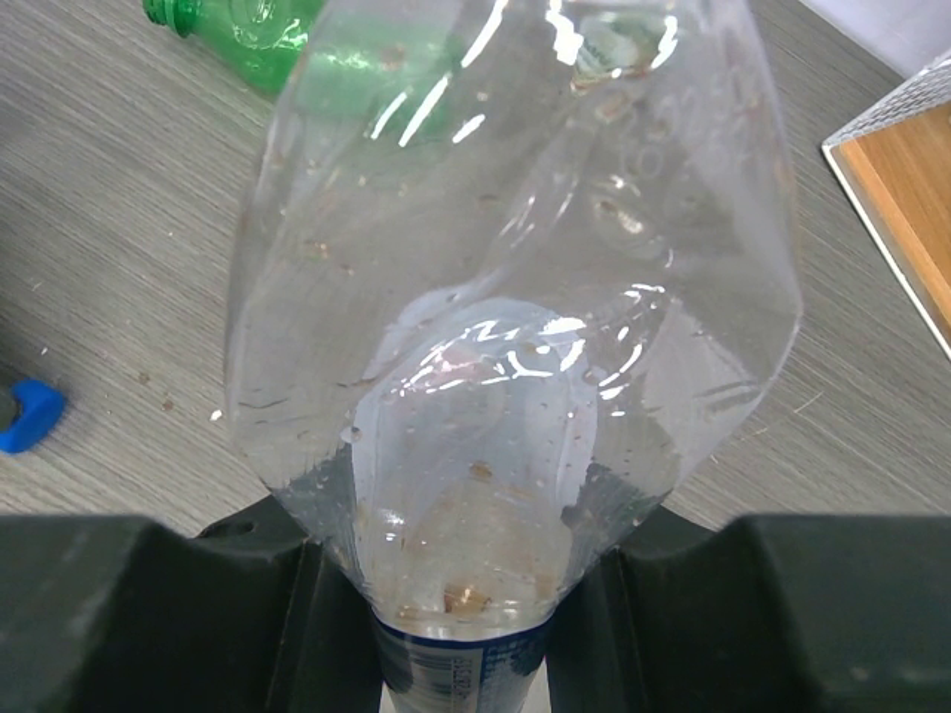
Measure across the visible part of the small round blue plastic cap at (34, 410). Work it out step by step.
Real size ≈ 2.9 cm
Opposite edges: (25, 451), (41, 383)
Size in the image = √((41 − 25)² + (451 − 383)²) = 70 px
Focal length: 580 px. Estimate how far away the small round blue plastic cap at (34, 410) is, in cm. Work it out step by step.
Distance from the camera = focal length × real size ÷ size in the image = 580 × 2.9 ÷ 70 = 24.0 cm
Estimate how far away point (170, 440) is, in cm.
26.4
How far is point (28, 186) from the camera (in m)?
0.279
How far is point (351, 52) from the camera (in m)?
0.298
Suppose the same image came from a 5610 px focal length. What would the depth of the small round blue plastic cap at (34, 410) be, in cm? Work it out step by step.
Distance from the camera = focal length × real size ÷ size in the image = 5610 × 2.9 ÷ 70 = 232.4 cm
